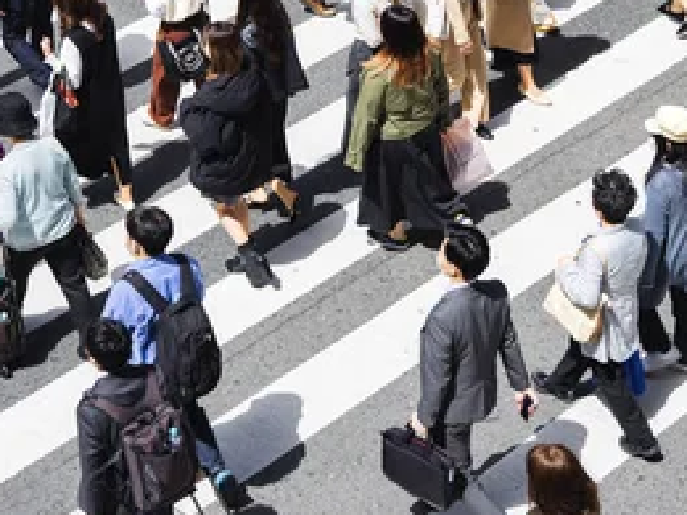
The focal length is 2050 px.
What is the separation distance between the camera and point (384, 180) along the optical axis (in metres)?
12.0

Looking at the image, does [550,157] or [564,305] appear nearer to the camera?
[564,305]

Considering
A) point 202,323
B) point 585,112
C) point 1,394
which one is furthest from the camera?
point 585,112

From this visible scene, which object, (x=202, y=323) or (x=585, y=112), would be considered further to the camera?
(x=585, y=112)

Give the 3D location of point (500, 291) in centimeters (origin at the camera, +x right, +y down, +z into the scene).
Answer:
(72, 16, 951)

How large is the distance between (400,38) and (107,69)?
1874 mm

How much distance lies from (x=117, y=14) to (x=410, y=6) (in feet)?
11.4

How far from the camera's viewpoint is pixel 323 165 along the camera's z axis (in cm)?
1313

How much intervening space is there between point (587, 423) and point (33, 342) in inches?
125

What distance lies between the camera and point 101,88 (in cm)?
1207

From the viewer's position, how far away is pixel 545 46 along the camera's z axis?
14.3 m

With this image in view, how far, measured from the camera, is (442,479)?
31.6 ft

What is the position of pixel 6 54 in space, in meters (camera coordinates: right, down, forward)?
(-2.40, -1.45, 14.51)

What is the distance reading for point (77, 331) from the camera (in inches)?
458

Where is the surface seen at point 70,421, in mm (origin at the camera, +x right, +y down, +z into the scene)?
(-1479, 887, 11063)

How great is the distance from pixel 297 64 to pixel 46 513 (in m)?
3.38

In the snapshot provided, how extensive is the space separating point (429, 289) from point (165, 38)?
2.38 meters

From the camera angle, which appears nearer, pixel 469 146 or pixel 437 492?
pixel 437 492

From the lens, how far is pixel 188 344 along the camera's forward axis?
31.2ft

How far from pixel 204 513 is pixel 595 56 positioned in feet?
17.2

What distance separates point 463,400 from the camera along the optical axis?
31.7ft

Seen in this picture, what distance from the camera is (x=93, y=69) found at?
11964 mm

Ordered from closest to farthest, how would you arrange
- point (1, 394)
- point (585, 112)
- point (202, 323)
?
point (202, 323) → point (1, 394) → point (585, 112)
